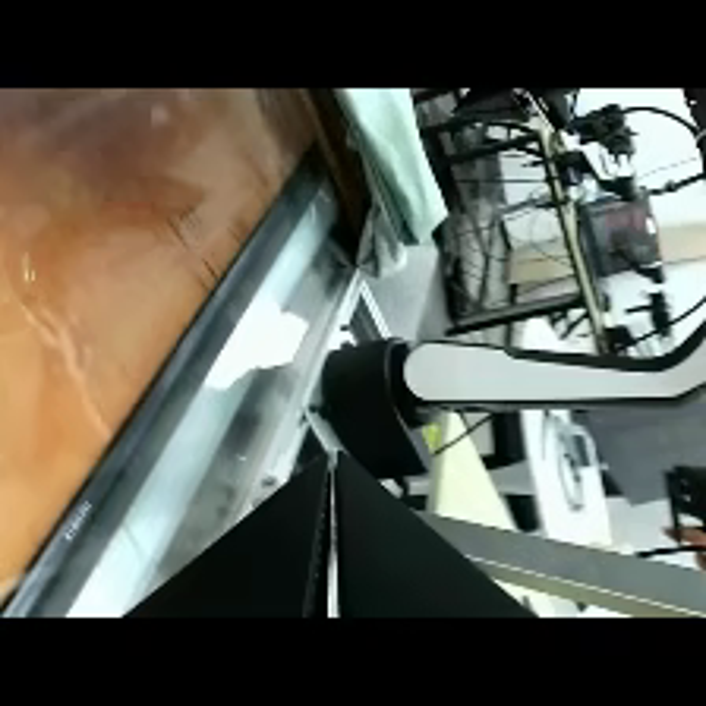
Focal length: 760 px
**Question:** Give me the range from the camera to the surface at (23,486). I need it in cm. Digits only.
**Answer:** 44.6

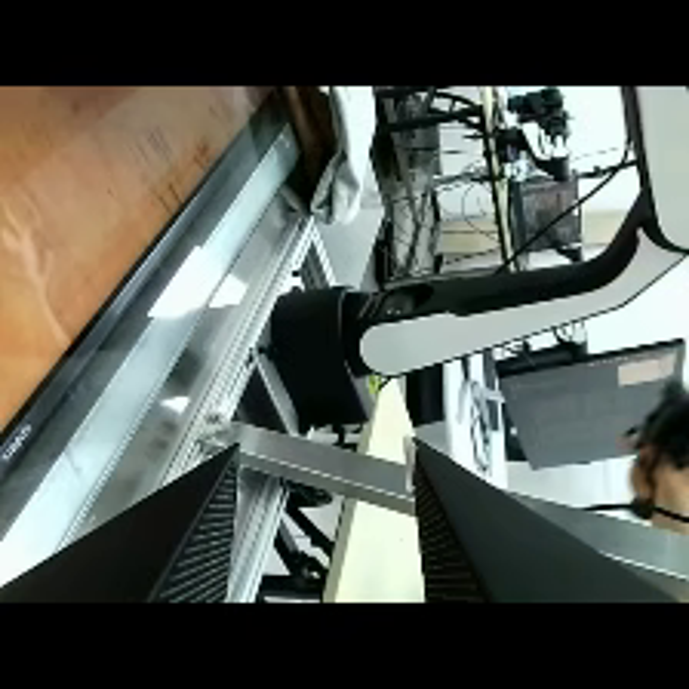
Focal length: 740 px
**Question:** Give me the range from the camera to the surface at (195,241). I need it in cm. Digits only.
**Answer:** 63.6

